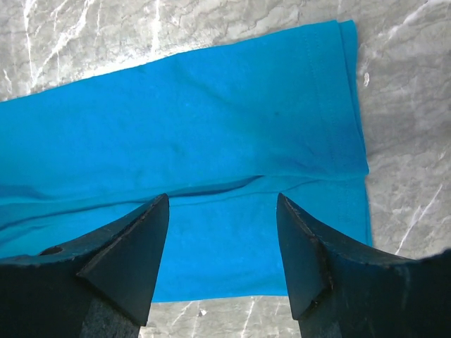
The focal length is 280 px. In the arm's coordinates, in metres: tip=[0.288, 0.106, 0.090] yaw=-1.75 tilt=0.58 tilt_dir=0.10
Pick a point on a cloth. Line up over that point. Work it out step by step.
Cloth: at (223, 128)
Where the gripper would land: (242, 159)
Offset right in the picture ≈ -0.016 m
Offset up in the picture ≈ 0.025 m
Picture right, in the arm's axes = (cos(yaw), sin(yaw)) = (cos(-1.75), sin(-1.75)) = (-0.178, -0.984)
Picture up, in the arm's axes = (-sin(yaw), cos(yaw)) = (0.984, -0.178)
Move = offset right × picture right + offset up × picture up = -0.016 × (-0.178, -0.984) + 0.025 × (0.984, -0.178) = (0.027, 0.011) m
New position = tip + move = (0.288, 0.106) + (0.027, 0.011) = (0.315, 0.117) m
Distance to move = √(0.027² + 0.011²) = 0.029 m
Lined up to begin with (within 0.02 m)? 0.029 ≥ 0.02, so no
